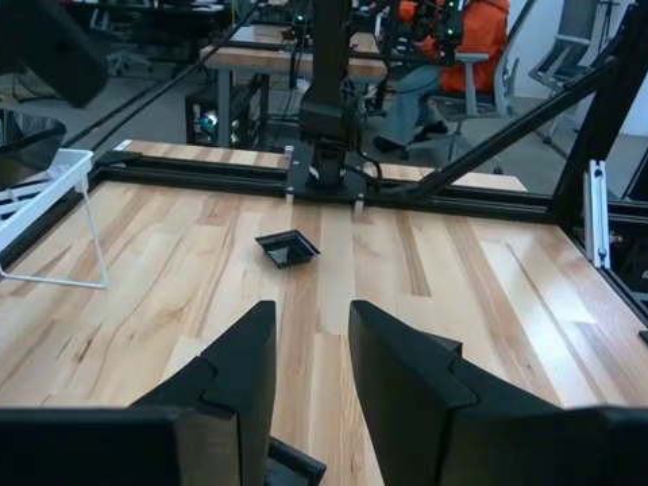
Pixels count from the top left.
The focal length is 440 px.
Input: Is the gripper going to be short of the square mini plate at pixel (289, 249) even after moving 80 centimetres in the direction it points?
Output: No
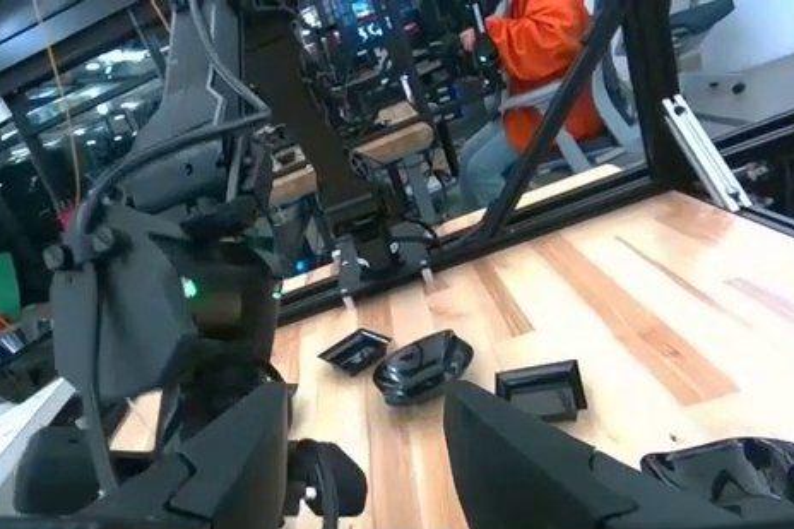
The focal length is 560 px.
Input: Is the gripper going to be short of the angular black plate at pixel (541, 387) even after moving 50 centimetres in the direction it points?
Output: No
